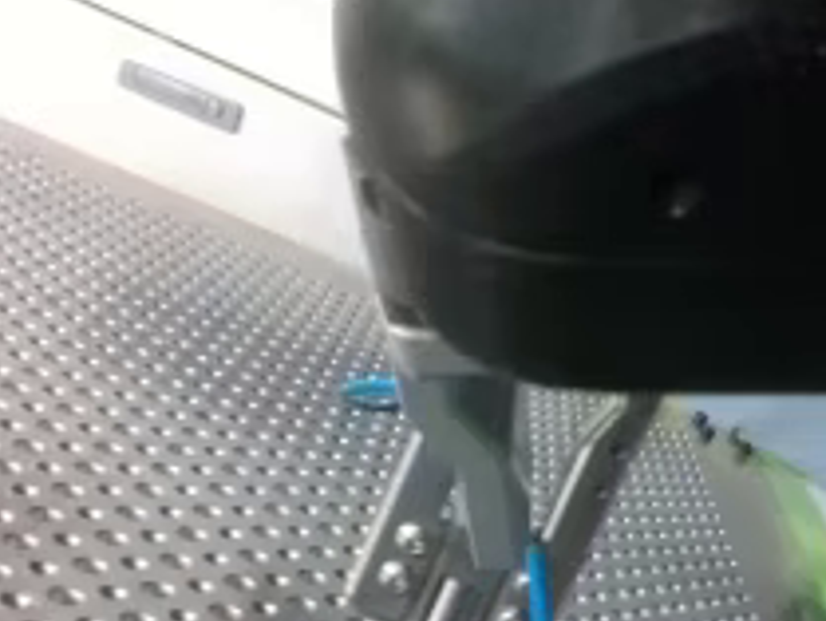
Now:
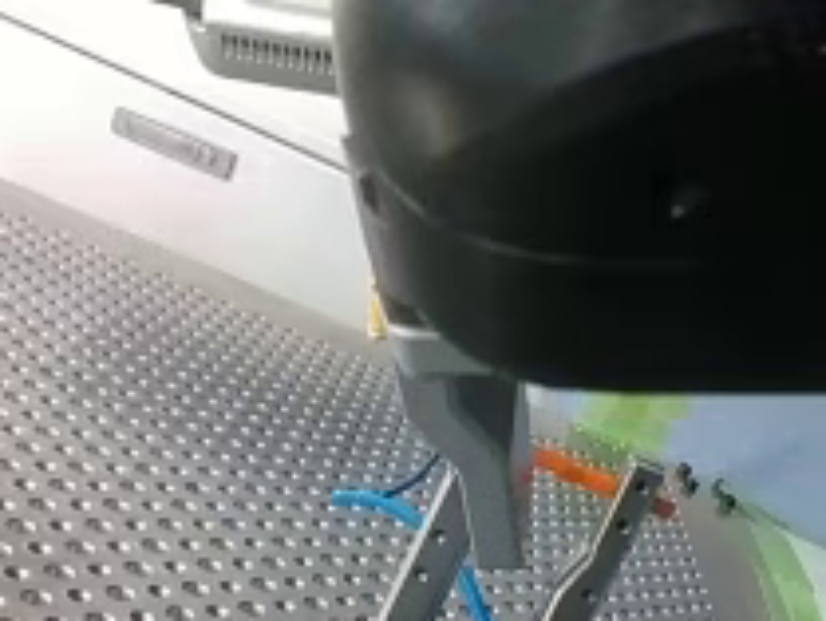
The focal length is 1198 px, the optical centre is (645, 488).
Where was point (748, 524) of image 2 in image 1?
[767, 472]
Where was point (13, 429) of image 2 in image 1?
[21, 354]
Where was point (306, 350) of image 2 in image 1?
[316, 290]
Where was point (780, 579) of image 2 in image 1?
[800, 524]
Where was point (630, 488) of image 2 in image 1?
moved
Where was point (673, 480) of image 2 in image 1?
[689, 428]
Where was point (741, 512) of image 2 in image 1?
[758, 460]
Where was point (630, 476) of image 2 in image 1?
moved
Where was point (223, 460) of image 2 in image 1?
[234, 392]
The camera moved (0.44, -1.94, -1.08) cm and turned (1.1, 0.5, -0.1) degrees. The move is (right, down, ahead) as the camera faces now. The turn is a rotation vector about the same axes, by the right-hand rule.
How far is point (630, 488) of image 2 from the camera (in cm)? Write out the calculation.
Match in image 1: it moved, so can't triangulate
Depth by eye ≈ 18.6 cm
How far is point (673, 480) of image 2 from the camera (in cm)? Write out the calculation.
Match in image 1: (689, 428)
Lens distortion: small
Corrected for the turn = (689, 428) rotated by (-1.1, -0.5, 0.1) degrees = (679, 451)
Parallax in y = 451 - 480 = -29 px
Pixels from centre = 451 - 488 = -37 px
Depth = (focal length * move down - pixels from centre * move ahead) / parallax = (1198 * (-1.94) - (-37) * (-1.08)) / (-29) = (-2324.12 - 39.96) / (-29) = -2364.08 / (-29) = 81.5 cm
